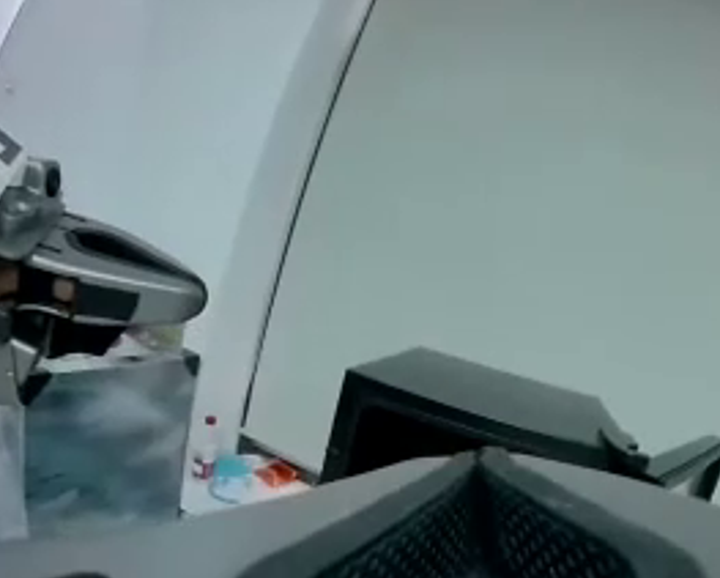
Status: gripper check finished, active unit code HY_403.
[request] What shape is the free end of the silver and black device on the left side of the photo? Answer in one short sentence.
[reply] Its end is rounded and tapered.
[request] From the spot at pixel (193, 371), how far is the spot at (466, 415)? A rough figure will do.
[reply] Approximately 87 cm
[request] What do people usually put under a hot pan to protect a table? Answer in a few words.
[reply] A trivet or heatproof mat
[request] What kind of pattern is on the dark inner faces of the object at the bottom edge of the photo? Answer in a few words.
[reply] A fine mesh-like grid
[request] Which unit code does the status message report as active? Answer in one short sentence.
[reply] The active unit code is HY_403.
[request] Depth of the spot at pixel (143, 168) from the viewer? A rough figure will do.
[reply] Approximately 128 cm
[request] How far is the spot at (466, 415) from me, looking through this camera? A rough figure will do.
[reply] Approximately 47 cm
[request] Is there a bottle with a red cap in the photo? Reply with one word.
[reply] Yes
